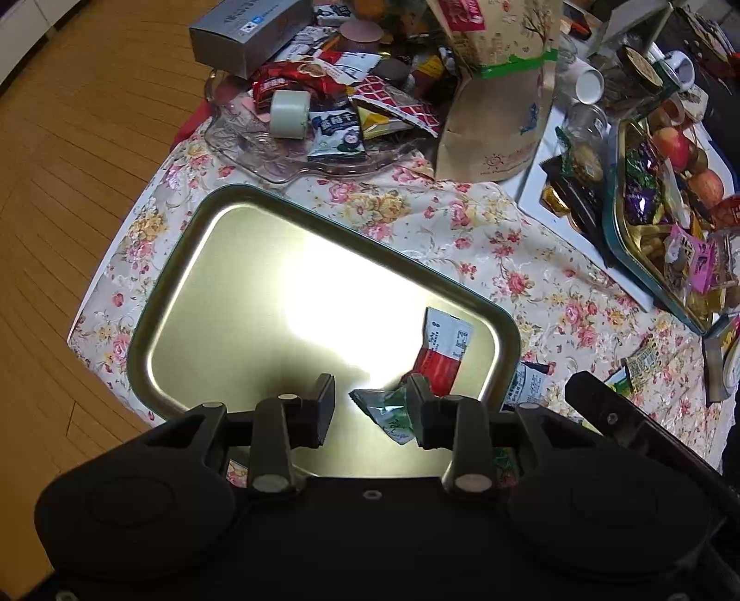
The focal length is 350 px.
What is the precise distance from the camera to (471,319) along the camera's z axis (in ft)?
0.990

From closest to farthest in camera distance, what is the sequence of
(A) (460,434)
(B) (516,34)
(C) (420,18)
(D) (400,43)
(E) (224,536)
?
(E) (224,536), (A) (460,434), (B) (516,34), (C) (420,18), (D) (400,43)

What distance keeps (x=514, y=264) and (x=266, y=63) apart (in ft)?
1.091

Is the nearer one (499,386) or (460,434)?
(460,434)

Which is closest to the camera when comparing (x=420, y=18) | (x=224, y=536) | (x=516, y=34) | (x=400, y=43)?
(x=224, y=536)

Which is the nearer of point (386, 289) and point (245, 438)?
point (245, 438)

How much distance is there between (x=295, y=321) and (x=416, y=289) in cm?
10.7

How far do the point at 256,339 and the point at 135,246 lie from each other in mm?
147

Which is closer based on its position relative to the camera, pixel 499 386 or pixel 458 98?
pixel 458 98

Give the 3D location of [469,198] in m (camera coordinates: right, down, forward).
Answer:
(0.091, -0.097, 0.307)

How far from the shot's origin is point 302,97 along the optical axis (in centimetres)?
25.8

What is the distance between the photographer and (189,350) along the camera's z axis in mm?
264

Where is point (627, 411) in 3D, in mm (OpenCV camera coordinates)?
(102, 44, 106)

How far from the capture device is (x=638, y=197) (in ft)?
0.894

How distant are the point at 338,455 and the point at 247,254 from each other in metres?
0.188

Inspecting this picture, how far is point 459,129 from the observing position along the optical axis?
26.5 centimetres

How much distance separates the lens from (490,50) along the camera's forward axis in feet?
0.648

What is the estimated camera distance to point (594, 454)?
0.060 meters

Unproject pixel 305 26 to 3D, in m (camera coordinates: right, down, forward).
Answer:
(-0.079, -0.321, 0.302)

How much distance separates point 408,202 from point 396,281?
0.228ft

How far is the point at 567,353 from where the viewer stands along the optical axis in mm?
314

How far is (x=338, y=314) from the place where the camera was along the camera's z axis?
0.937 ft

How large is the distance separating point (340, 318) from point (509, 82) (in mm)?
249
